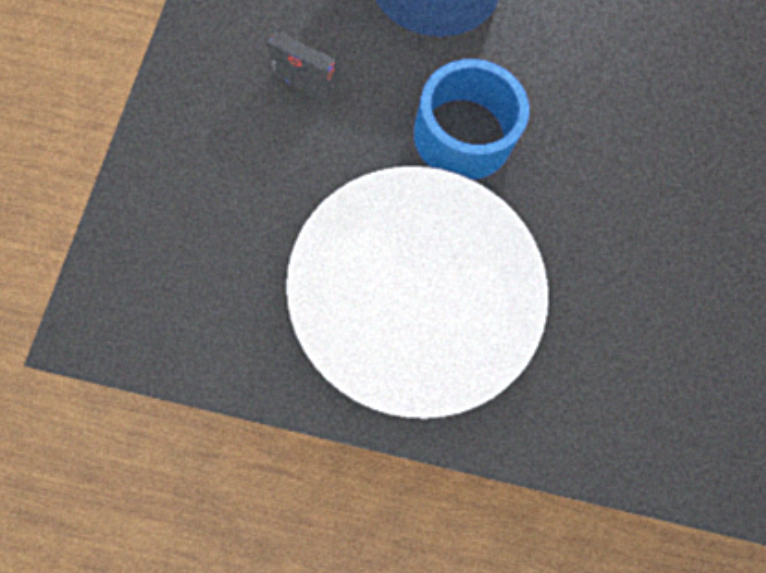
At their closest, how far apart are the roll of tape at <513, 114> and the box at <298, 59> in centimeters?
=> 8
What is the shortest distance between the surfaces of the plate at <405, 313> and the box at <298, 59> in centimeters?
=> 9
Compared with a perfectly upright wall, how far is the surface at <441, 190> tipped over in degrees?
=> 47
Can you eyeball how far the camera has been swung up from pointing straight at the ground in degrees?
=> 17
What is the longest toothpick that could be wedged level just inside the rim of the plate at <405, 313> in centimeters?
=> 21
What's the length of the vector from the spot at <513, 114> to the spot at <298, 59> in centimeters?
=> 19
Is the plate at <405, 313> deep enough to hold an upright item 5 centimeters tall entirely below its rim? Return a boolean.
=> False
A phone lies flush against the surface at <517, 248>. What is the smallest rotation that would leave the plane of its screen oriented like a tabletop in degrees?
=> 43
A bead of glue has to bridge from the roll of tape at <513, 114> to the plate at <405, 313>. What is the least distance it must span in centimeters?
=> 1
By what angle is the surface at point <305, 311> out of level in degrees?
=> 43
